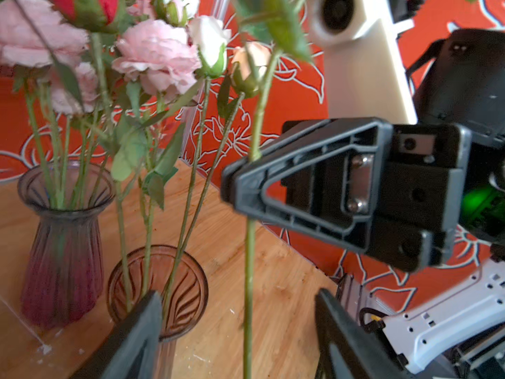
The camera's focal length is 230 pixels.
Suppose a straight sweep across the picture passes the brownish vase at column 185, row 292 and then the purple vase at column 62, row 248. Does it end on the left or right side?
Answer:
left
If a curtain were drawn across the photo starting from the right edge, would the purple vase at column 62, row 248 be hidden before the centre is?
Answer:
no
